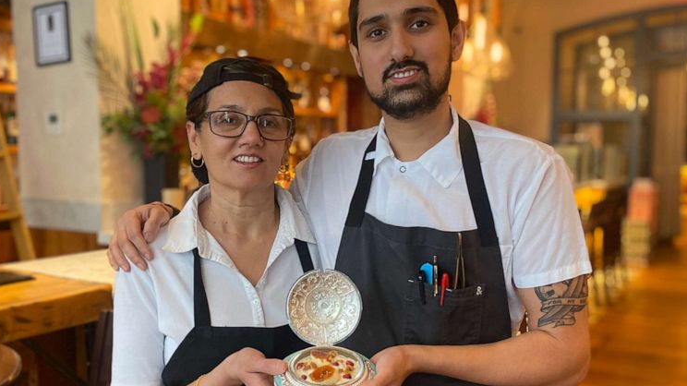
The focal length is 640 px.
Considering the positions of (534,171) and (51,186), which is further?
(51,186)

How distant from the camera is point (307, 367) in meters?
1.14

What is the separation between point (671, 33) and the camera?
31.9 feet

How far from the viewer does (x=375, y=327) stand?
1.40 m

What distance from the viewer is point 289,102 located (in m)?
1.39

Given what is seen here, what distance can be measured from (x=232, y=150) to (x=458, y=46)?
57 cm

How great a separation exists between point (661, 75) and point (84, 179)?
30.9 ft

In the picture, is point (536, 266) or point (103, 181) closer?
point (536, 266)

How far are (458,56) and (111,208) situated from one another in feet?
9.37

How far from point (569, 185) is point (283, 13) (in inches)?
160

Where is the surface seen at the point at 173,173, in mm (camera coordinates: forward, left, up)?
(3757, 1001, 117)

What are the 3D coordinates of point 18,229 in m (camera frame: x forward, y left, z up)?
(3.48, 1.78, -0.20)

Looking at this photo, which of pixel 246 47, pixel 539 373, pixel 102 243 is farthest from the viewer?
pixel 246 47

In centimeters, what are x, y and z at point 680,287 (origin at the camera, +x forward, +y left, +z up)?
(715, -366, -102)

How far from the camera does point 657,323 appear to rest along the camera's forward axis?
567 cm

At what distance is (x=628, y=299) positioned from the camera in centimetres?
656

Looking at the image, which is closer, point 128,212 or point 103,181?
point 128,212

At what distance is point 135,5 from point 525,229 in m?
3.22

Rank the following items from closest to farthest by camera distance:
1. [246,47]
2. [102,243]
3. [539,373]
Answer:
[539,373], [102,243], [246,47]

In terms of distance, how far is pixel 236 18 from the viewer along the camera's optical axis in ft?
17.5

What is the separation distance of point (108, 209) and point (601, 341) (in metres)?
3.84

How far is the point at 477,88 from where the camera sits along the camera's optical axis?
8.31 m

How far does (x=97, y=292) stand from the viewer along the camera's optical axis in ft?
7.40
